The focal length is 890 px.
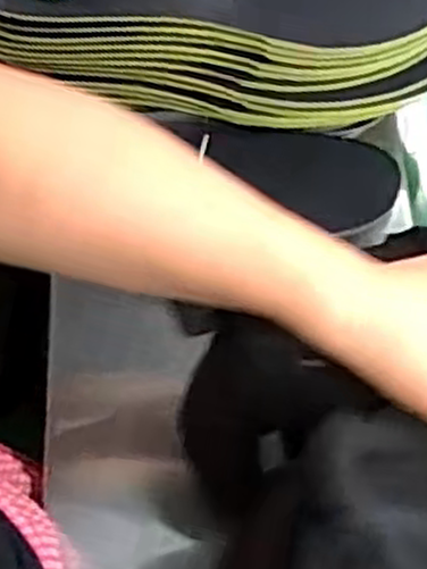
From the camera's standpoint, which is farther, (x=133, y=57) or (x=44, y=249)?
(x=133, y=57)

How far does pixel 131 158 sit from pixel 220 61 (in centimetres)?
19.0

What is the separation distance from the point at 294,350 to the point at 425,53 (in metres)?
0.245

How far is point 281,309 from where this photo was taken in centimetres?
35.6

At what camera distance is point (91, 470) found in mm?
728

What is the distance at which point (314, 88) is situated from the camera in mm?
529

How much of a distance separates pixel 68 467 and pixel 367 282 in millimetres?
441

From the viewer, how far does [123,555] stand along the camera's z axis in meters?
0.706

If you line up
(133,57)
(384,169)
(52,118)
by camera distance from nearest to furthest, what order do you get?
(52,118)
(133,57)
(384,169)

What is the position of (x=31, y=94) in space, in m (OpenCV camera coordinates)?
(-0.070, -0.074, 0.346)

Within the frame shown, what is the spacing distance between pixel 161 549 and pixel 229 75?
0.378m

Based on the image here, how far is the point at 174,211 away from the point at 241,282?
0.129 ft

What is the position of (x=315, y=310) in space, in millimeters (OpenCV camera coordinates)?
(40, 10, 350)

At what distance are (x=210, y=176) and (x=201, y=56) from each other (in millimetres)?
174

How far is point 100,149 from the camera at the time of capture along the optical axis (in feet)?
1.126

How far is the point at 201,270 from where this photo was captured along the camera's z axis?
355mm

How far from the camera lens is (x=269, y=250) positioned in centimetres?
34.7

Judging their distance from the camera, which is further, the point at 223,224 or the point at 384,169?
the point at 384,169

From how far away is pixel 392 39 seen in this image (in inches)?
19.86

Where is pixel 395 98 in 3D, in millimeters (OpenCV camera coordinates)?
(114, -117, 543)

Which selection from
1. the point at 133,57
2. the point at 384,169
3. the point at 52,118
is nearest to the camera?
the point at 52,118

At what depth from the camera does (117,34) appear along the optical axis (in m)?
0.495

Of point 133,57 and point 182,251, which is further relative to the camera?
point 133,57
